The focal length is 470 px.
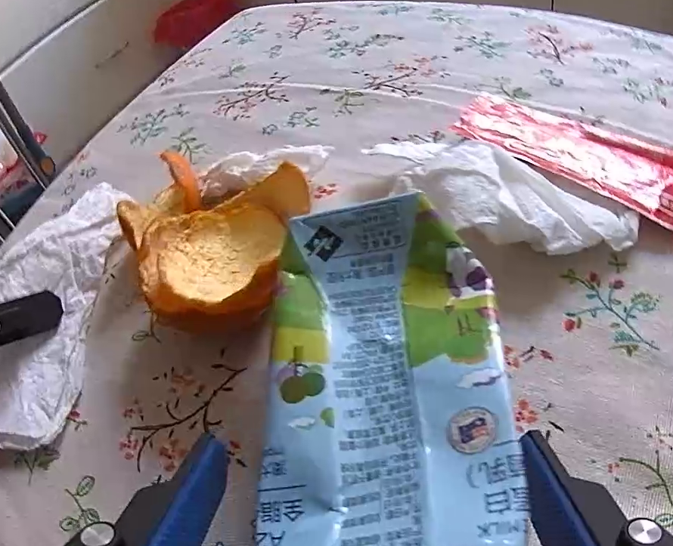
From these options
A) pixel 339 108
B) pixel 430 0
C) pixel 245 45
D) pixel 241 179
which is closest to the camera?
pixel 241 179

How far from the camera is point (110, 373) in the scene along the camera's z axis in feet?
0.57

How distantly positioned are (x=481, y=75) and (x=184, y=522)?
27.2cm

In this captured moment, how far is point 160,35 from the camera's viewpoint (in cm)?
122.5

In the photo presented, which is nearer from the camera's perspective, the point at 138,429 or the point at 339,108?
the point at 138,429

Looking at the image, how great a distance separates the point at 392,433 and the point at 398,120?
18.4 cm

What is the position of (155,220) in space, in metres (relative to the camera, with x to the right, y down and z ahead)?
(-0.075, -0.023, 0.181)

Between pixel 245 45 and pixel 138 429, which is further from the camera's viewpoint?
pixel 245 45

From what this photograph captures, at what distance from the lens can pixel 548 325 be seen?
145 mm

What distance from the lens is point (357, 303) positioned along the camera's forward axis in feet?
0.41

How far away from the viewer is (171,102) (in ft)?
1.03

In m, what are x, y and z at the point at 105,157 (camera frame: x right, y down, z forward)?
(-0.159, -0.083, 0.287)

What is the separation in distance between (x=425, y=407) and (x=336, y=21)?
0.34 metres

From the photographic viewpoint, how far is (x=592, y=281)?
0.499ft

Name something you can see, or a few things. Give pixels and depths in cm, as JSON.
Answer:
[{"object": "orange peels", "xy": [212, 263], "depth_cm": 16.1}, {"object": "flattened light-blue milk carton", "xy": [386, 421], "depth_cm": 10.2}, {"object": "long red wrapper", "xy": [621, 172], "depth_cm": 17.6}]

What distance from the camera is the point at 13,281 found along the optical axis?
188 mm

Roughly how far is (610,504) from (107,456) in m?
0.16

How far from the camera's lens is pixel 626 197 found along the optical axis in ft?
0.54
